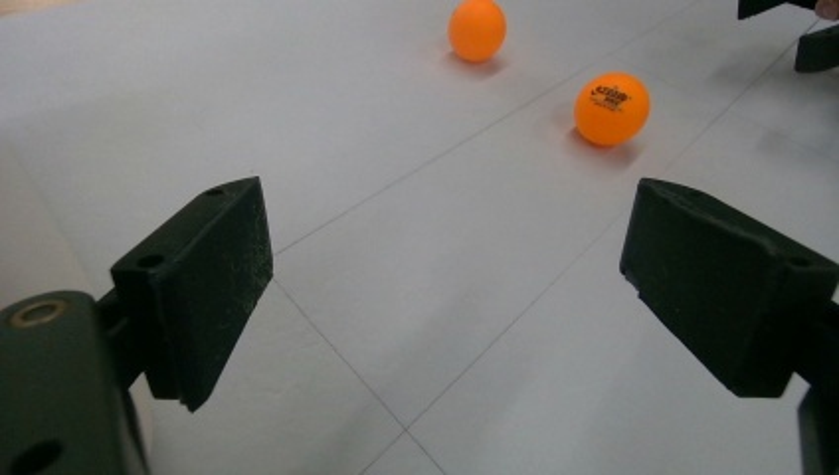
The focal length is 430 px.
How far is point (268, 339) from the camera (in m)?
0.16
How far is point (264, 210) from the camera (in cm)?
9.8
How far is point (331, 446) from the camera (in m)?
0.14
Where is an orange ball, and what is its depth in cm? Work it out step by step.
Pixel: (612, 99)
Edges: (587, 85), (636, 134)
Size in pixels = sqrt((636 - 587)**2 + (134 - 85)**2) = 69 px
True size ~ 3.8 cm
Distance from the camera = focal length * true size / size in pixels = 430 * 3.8 / 69 = 23.7 cm
